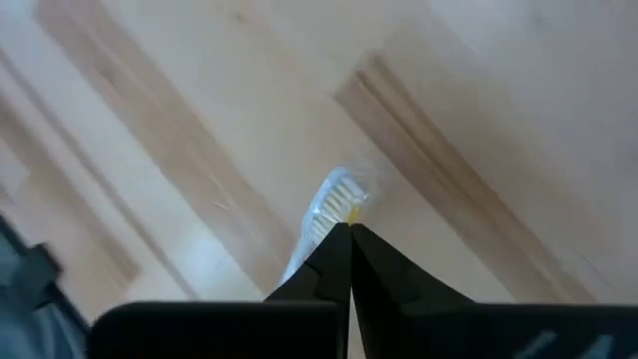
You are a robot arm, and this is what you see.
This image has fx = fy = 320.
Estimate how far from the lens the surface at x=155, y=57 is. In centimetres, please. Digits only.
16
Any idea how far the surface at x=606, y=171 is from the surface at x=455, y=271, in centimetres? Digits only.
6
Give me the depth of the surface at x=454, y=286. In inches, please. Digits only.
5
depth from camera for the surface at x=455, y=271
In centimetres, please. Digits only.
12
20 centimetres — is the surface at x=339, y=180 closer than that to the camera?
Yes.
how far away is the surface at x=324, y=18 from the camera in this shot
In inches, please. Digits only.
5
